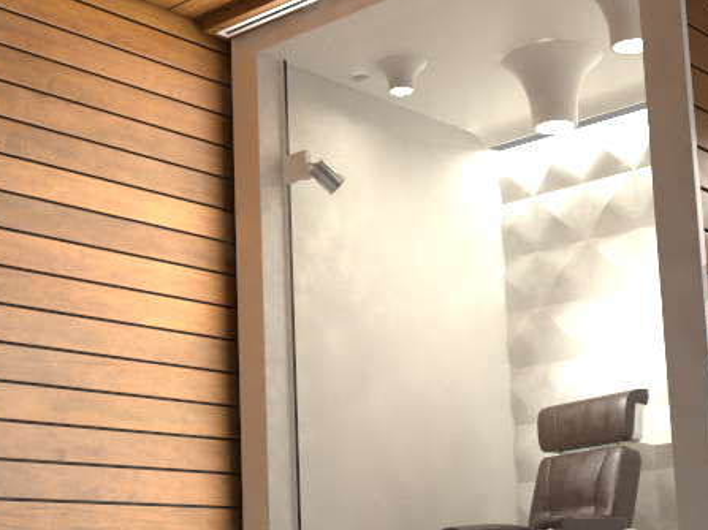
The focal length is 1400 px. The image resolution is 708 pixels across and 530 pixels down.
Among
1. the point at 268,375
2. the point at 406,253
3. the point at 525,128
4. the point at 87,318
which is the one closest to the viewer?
the point at 87,318

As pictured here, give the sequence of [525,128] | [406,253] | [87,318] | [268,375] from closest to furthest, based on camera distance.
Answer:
[87,318], [268,375], [406,253], [525,128]

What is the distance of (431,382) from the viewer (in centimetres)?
623

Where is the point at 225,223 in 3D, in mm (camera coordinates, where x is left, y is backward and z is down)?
(519, -5697, -164)

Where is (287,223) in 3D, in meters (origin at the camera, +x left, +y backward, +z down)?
(0.27, -5.69, -0.16)

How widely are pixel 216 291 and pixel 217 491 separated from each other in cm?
79

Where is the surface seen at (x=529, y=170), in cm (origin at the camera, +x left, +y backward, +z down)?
(-85, -685, -45)

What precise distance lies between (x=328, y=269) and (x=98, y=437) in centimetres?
132

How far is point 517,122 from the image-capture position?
670cm

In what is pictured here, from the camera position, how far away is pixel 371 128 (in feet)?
20.5

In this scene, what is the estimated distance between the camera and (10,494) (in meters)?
4.66

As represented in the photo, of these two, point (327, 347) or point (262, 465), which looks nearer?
point (262, 465)

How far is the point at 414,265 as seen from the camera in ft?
20.7

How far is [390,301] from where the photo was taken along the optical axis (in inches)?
241

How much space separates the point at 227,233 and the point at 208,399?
0.70m

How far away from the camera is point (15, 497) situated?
4677 millimetres

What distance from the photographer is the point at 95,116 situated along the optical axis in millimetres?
5282

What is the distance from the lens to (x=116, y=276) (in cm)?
521

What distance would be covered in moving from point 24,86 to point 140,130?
53 centimetres

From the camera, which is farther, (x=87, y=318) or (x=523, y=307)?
(x=523, y=307)

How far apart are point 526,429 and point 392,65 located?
188 cm

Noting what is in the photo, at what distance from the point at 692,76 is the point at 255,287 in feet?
6.35

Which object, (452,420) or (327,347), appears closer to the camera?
(327,347)
